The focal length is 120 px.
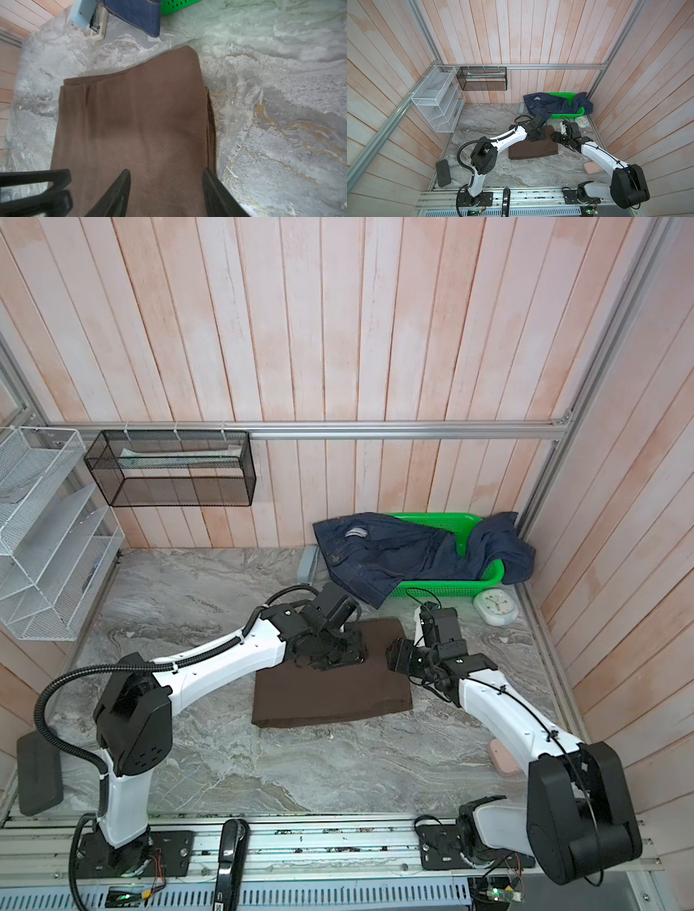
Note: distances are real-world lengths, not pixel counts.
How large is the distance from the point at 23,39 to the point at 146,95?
750mm

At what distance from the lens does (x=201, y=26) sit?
20.4 centimetres

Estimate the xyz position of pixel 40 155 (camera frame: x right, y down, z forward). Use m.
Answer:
(-0.368, 0.137, 0.358)

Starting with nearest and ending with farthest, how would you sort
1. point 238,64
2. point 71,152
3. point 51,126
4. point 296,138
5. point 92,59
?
point 296,138 < point 238,64 < point 71,152 < point 92,59 < point 51,126

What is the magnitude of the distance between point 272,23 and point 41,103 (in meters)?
0.603

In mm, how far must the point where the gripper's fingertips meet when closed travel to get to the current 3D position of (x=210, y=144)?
98

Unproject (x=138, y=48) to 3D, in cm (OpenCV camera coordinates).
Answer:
(-5.6, -11.4, 25.5)

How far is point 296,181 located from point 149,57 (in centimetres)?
26.4

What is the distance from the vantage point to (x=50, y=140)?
34.6cm

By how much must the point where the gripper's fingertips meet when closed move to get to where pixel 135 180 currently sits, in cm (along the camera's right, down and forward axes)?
(-4.5, 5.7, 9.3)

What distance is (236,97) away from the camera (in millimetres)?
169

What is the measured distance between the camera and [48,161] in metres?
0.336

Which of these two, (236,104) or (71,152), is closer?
(236,104)

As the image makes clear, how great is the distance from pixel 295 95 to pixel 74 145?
36.5cm

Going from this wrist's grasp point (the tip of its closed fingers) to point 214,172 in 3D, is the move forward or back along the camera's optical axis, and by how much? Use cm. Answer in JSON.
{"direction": "forward", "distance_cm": 7.0}

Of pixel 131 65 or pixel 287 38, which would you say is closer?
pixel 287 38

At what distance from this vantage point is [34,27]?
51.0cm

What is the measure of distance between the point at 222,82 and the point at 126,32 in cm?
23.4

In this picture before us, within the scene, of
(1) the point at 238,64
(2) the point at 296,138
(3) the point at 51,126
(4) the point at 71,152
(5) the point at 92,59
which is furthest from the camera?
(3) the point at 51,126

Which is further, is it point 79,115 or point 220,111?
point 79,115

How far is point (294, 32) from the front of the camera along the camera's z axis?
6.01 inches

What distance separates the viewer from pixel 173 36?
0.735 feet

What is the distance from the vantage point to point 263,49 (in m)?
0.163

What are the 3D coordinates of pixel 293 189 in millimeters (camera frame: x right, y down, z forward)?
(142, 86, 134)

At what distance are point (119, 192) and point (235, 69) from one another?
0.625 ft

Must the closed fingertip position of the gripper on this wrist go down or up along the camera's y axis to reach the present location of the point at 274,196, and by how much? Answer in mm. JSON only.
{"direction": "down", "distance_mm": 47}

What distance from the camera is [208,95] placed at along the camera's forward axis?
0.602 ft
